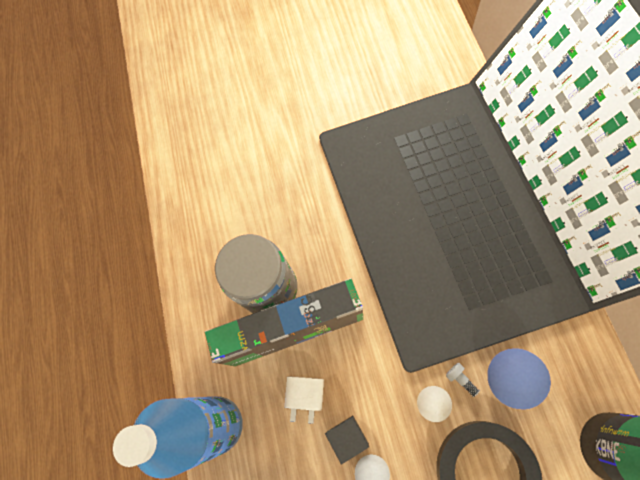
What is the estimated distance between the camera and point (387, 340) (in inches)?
22.72

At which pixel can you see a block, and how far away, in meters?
(347, 439), 0.512 meters

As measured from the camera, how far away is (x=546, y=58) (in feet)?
1.807

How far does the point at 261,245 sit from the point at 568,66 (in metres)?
0.412

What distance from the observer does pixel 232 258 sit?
503mm

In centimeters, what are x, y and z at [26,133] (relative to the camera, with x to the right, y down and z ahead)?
(-97.3, -35.3, 149.8)

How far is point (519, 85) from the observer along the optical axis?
1.942 ft

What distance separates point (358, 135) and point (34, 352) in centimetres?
114.3

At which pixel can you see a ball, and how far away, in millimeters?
(372,468), 499 millimeters

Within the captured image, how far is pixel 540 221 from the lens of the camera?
594 millimetres

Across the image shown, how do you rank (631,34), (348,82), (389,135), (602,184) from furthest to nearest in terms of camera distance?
(348,82) → (389,135) → (602,184) → (631,34)

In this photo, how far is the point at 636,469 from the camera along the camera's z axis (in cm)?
41.2

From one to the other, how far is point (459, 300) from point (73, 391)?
1109mm

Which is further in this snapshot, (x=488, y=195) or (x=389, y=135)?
(x=389, y=135)

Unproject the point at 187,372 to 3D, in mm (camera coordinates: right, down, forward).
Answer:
(-173, 173, 589)

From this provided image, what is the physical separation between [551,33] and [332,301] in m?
0.411

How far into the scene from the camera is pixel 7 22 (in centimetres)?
166.3

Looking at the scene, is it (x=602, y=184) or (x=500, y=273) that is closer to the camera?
(x=602, y=184)

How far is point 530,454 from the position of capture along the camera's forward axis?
501 mm
